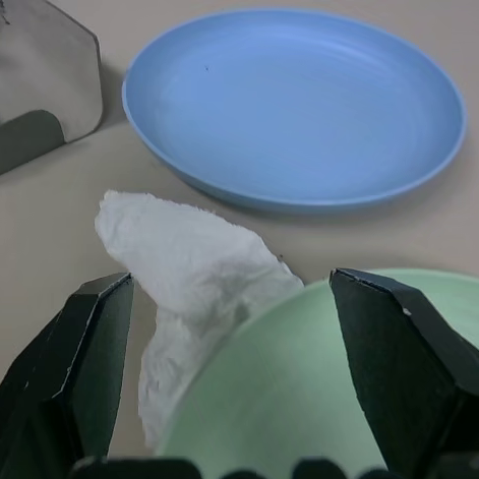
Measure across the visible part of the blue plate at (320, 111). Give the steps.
True span ≈ 18.5 cm
Edges: (125, 111), (466, 111)
Span in pixels = 466 − 125 = 341 px
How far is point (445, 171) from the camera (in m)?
0.212
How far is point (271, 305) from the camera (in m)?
0.137
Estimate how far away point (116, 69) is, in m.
0.272
